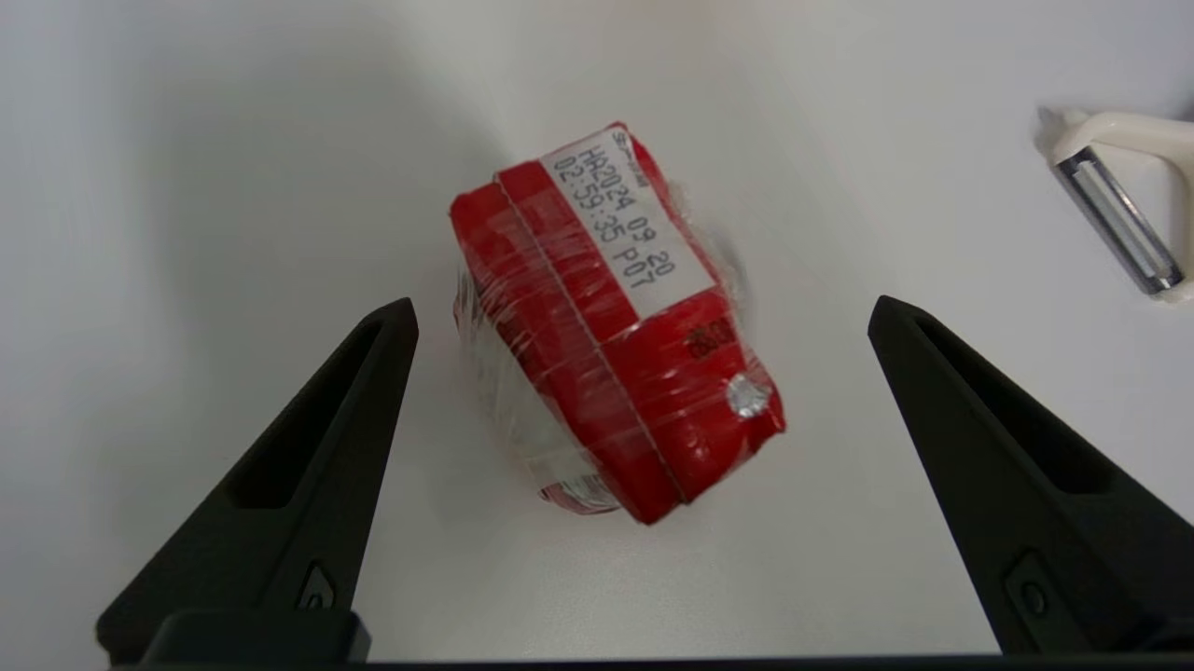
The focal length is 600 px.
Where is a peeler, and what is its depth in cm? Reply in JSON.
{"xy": [1125, 200], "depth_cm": 19.0}
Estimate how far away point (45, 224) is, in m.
0.149
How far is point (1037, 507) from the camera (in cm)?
7.5
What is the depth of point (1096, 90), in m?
0.207
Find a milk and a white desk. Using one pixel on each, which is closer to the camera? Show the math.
Milk: pixel (612, 322), depth ≈ 7.1 cm
White desk: pixel (234, 141), depth ≈ 16.0 cm
Compare the depths: 7.1 < 16.0
Closer: milk
